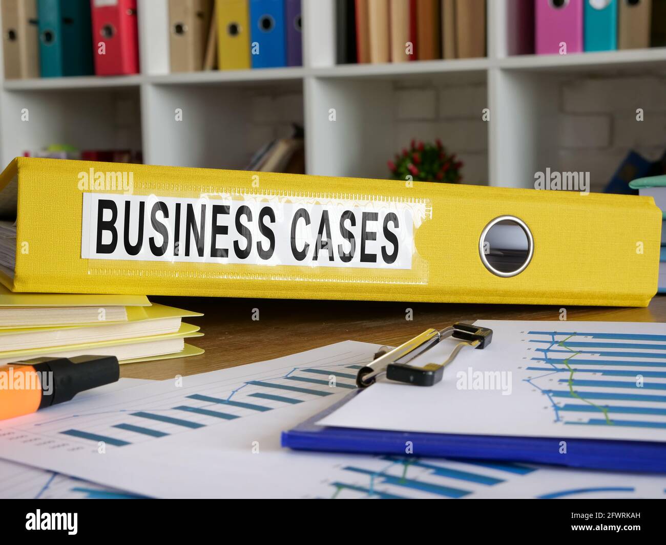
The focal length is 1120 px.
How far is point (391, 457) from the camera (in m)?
0.398
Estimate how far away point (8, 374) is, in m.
0.452
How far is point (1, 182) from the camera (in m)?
0.587
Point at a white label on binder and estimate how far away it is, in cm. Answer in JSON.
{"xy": [249, 230], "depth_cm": 58.9}
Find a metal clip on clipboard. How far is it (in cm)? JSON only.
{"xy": [416, 349], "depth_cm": 49.9}
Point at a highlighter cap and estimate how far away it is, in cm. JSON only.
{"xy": [75, 375], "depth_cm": 46.7}
